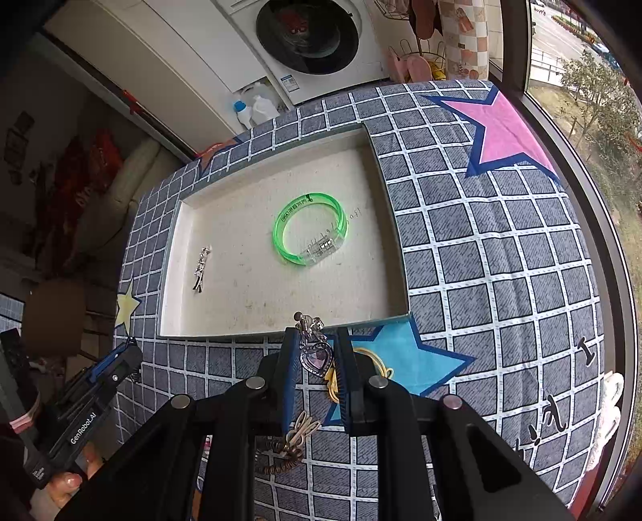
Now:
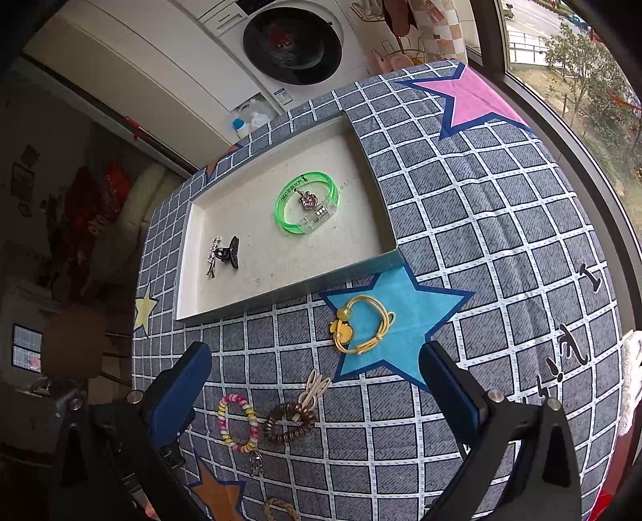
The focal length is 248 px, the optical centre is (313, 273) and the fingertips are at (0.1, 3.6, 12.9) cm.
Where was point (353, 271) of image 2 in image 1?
[357, 325]
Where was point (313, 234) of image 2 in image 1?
[314, 267]
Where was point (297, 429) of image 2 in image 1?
[283, 462]
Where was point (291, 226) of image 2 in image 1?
[291, 256]
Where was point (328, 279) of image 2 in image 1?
[326, 328]
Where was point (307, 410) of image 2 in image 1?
[295, 448]
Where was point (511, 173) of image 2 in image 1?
[534, 231]
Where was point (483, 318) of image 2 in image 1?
[479, 384]
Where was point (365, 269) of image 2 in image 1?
[369, 324]
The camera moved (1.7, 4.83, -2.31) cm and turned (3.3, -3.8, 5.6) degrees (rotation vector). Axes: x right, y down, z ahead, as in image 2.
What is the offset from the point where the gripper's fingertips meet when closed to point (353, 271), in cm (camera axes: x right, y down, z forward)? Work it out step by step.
In image 1: (357, 325)
Lens distortion: small
Corrected for the turn = (357, 325) rotated by (-3.3, 3.8, -5.6) degrees = (381, 335)
Parallax in y = 335 − 271 = 64 px
Pixels from centre = 335 − 273 = 62 px
Depth = (focal length × move down − pixels from centre × move ahead) ÷ parallax = (248 × 4.83 − 62 × (-2.31)) ÷ 64 = (1197.84 − (-143.22)) ÷ 64 = 1341.06 ÷ 64 = 21.0 cm
Right of the camera = (x − centre x) × depth ÷ focal length = (353 − 313) × 21.0 ÷ 248 = 3.4 cm
Down from the camera = (y − centre y) × depth ÷ focal length = (271 − 273) × 21.0 ÷ 248 = -0.2 cm
Offset = (right, down, depth) − fingertips = (3.4, -0.2, 21.0) − (0.1, 3.6, 12.9) = (3.3, -3.8, 8.1) cm
If I closed now, would that point be between the fingertips? no
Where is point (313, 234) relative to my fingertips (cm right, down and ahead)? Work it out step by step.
In image 1: (314, 267)
Lens distortion: small
Corrected for the turn = (314, 267) rotated by (-3.3, 3.8, -5.6) degrees = (331, 280)
Parallax in y = 280 − 234 = 46 px
Pixels from centre = 280 − 273 = 7 px
Depth = (focal length × move down − pixels from centre × move ahead) ÷ parallax = (248 × 4.83 − 7 × (-2.31)) ÷ 46 = (1197.84 − (-16.17)) ÷ 46 = 1214.01 ÷ 46 = 26.4 cm
Right of the camera = (x − centre x) × depth ÷ focal length = (313 − 313) × 26.4 ÷ 248 = 0.0 cm
Down from the camera = (y − centre y) × depth ÷ focal length = (234 − 273) × 26.4 ÷ 248 = -4.2 cm
Offset = (right, down, depth) − fingertips = (0.0, -4.2, 26.4) − (0.1, 3.6, 12.9) = (-0.1, -7.8, 13.5) cm
If I closed now, would that point be between the fingertips? no
